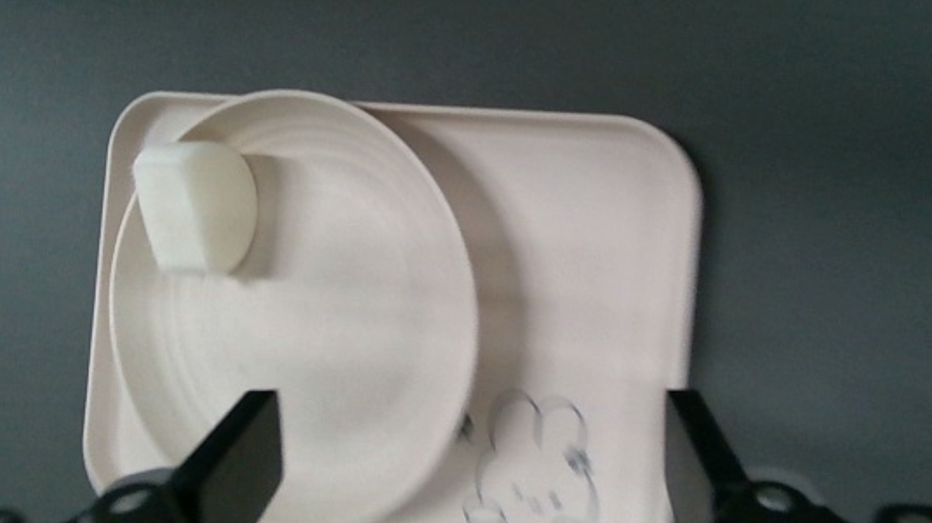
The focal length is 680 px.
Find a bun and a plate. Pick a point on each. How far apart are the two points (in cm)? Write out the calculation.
Bun: at (197, 207), depth ≈ 29.9 cm
Plate: at (327, 334), depth ≈ 32.1 cm
Gap in the image plane ≈ 8.1 cm
Depth gap = 32.1 − 29.9 = 2.2 cm
Straight-line distance = √(gap in the image plane² + depth gap²) = √(8.1² + 2.2²) = 8.4 cm
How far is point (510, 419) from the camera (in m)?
0.29
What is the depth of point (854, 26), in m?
0.26
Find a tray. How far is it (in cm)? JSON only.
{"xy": [604, 247], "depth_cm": 28.0}
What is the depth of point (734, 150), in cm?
26.8
